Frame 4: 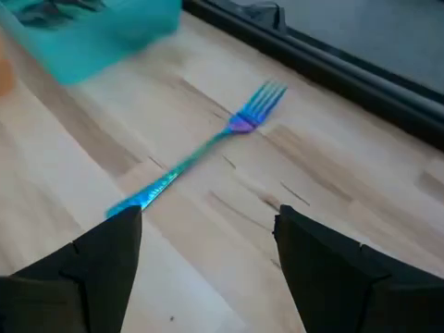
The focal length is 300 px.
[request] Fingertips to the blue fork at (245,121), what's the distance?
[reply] 193 mm
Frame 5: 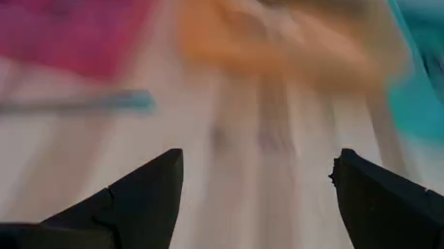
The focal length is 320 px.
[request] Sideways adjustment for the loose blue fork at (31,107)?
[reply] left: 183 mm
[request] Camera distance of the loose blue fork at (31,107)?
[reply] 271 mm
